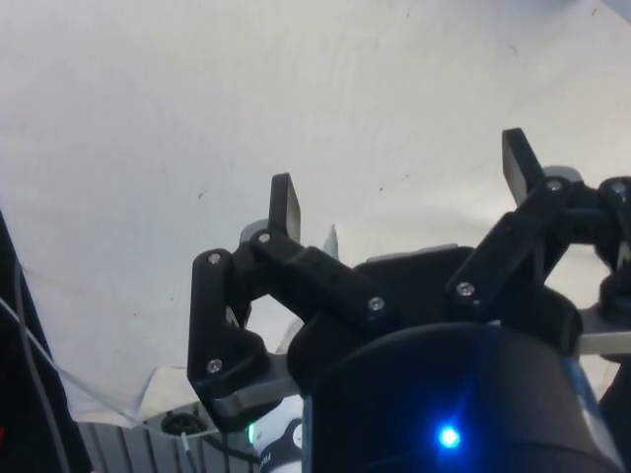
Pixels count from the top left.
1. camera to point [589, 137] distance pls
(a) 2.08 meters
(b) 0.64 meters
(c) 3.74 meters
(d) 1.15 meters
(b) 0.64 meters
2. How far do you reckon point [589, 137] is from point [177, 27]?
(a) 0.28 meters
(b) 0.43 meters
(b) 0.43 meters
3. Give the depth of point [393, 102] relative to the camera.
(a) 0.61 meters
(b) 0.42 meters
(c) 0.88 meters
(a) 0.61 meters
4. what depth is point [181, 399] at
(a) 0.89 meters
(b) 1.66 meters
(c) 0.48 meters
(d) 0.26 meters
(a) 0.89 meters
